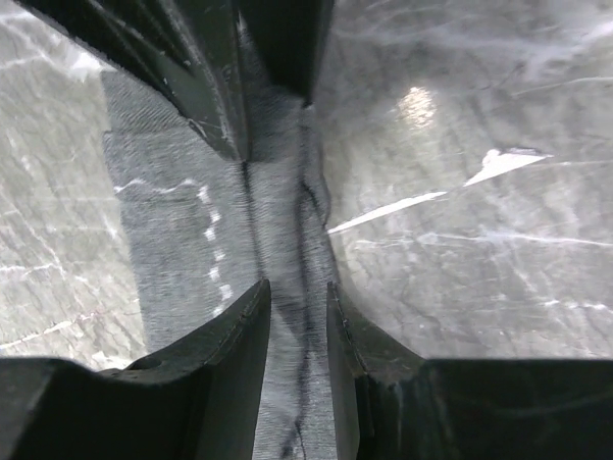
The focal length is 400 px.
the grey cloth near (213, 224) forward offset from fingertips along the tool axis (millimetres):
17
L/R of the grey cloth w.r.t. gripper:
left
